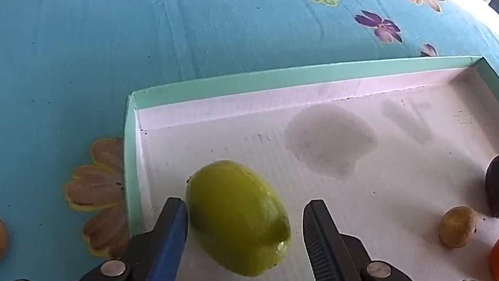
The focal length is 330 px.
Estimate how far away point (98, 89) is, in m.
0.19
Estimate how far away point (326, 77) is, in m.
0.19
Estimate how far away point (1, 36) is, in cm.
20.7
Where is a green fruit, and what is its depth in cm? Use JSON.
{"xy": [237, 217], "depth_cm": 10.7}
